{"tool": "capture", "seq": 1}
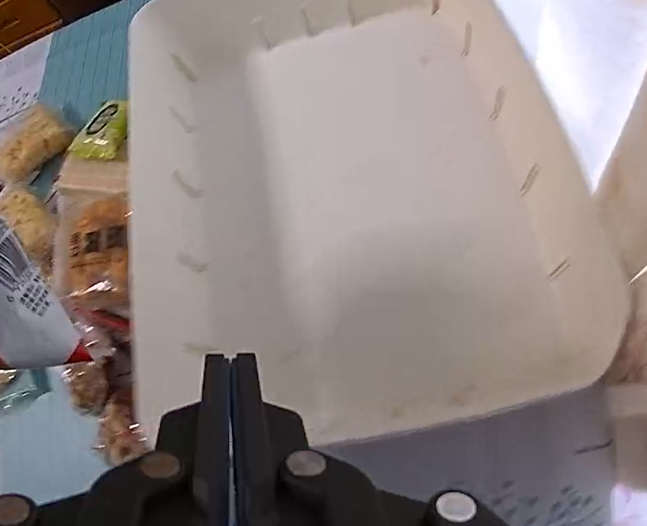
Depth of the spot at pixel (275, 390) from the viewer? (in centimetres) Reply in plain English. It's about 30.5 cm away.
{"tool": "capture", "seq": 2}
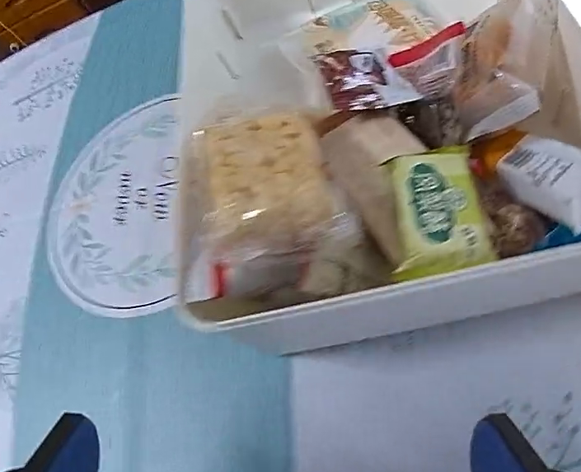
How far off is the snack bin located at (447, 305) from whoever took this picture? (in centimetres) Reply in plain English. Depth: 23.9 cm.
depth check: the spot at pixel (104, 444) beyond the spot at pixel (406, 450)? Yes.
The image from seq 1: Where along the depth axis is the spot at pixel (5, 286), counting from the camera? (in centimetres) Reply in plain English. Roughly 13.7 cm from the viewpoint.
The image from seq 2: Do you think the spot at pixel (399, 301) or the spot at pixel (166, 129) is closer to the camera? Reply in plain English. It's the spot at pixel (399, 301).
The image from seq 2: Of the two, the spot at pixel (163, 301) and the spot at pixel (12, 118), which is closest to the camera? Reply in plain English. the spot at pixel (163, 301)
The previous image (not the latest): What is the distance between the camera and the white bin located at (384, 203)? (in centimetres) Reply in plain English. 32.8 cm, roughly.
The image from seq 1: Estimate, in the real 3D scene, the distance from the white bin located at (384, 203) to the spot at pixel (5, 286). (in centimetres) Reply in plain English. About 24.6 cm, straight-line.
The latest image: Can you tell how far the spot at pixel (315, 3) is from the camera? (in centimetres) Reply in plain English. Around 42.5 cm.
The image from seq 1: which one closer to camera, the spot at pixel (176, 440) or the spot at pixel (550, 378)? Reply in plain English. The nearer one is the spot at pixel (176, 440).
